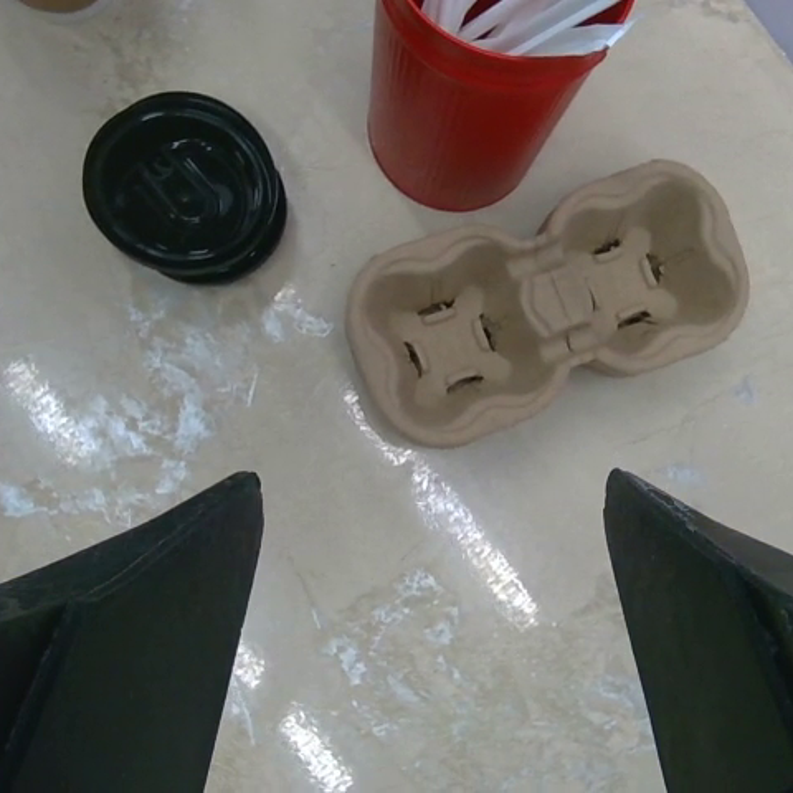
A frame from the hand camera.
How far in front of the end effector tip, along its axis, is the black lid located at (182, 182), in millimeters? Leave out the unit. 223
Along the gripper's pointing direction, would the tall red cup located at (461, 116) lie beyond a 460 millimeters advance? no
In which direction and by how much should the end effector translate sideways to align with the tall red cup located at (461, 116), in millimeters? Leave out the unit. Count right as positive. +11
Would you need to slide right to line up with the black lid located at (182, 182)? no
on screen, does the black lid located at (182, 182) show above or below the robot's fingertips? above
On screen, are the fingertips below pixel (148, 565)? no
